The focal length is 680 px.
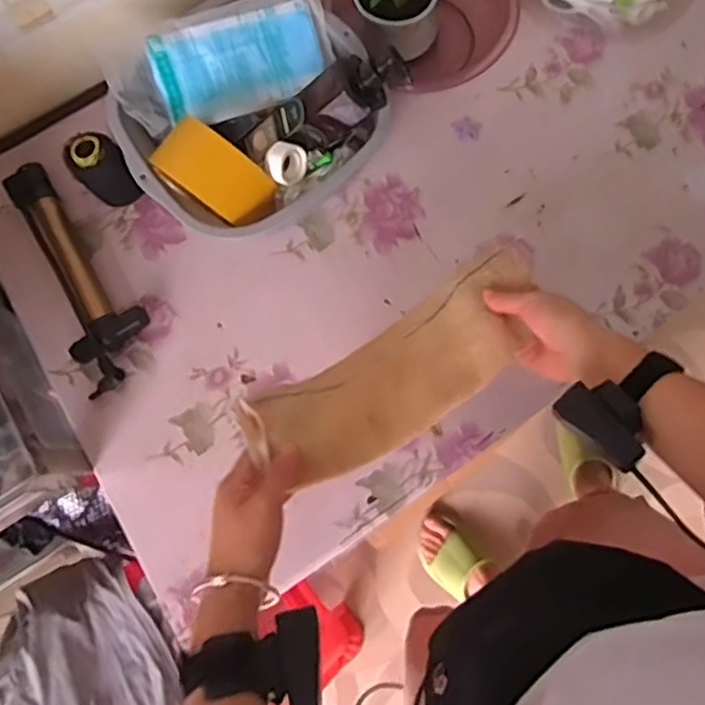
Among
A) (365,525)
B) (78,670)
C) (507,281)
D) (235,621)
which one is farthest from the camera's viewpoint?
(78,670)

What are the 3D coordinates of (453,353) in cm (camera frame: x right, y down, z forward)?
(9.5, -0.3, 62.9)

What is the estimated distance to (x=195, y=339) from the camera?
76.4 cm

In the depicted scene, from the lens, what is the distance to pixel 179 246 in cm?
78.8

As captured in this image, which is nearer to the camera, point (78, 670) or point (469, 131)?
point (469, 131)

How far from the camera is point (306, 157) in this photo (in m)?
0.689

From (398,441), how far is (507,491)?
0.847m

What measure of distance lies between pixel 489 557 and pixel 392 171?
2.877 ft

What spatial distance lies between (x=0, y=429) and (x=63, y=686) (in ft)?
1.485

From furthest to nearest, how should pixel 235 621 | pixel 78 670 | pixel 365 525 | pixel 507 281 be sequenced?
1. pixel 78 670
2. pixel 365 525
3. pixel 507 281
4. pixel 235 621

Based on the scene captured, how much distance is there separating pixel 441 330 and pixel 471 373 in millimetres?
55

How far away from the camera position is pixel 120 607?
1001 mm

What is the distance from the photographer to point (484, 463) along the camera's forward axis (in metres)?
1.397

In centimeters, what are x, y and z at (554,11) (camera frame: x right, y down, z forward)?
(24.4, -41.2, 75.6)

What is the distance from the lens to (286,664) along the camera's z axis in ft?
1.682

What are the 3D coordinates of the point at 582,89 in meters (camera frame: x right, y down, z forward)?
(0.274, -0.314, 0.756)

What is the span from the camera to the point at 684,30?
0.757m

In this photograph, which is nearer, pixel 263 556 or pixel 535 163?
pixel 263 556

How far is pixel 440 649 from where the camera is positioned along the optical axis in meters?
0.549

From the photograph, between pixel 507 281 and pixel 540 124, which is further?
pixel 540 124

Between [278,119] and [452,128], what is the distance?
209 millimetres

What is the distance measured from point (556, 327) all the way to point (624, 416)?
4.23 inches

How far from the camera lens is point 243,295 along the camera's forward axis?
0.771 meters
